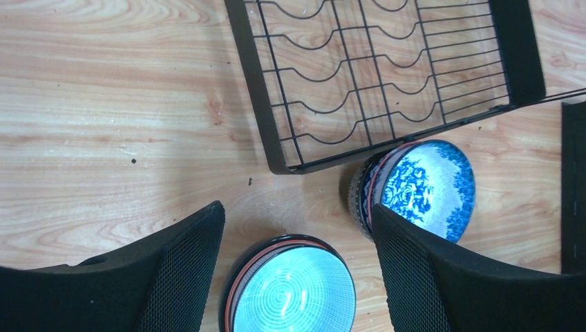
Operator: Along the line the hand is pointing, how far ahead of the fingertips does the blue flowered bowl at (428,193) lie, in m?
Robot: 0.112 m
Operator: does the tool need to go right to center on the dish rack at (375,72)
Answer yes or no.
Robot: yes
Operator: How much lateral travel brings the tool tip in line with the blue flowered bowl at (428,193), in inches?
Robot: right 5.6 in
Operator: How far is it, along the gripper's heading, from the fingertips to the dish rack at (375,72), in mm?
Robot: 261 mm
